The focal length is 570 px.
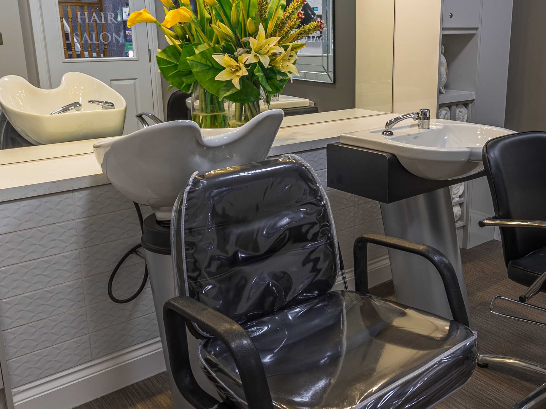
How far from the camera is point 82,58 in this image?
2134 millimetres

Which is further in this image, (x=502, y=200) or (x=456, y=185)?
(x=456, y=185)

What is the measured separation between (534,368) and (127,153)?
5.26 feet

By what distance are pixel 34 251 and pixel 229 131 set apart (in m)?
0.73

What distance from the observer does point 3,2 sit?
6.43 ft

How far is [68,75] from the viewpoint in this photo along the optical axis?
2138 millimetres

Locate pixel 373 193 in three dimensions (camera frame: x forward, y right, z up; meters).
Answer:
(2.16, 0.39, 0.04)

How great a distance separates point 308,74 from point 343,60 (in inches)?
9.5

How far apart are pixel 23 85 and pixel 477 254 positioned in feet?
8.13

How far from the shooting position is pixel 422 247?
142cm

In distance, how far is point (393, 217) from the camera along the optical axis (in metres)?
2.31

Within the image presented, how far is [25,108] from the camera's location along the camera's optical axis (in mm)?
2089

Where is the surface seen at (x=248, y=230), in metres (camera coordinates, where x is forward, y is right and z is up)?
(1.42, -0.06, -0.06)

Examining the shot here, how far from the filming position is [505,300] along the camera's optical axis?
8.62 feet

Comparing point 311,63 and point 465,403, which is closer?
point 465,403

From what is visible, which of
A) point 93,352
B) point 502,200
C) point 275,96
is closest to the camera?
point 502,200

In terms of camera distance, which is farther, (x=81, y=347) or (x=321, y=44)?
(x=321, y=44)

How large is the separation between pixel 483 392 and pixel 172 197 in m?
1.33

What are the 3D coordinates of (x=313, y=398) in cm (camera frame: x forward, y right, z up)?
(117, 9, -39)

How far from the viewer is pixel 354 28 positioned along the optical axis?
292cm

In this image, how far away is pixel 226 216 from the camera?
4.58ft

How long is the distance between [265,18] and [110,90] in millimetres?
682

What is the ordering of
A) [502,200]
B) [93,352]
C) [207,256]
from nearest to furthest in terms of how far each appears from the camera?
[207,256] → [502,200] → [93,352]
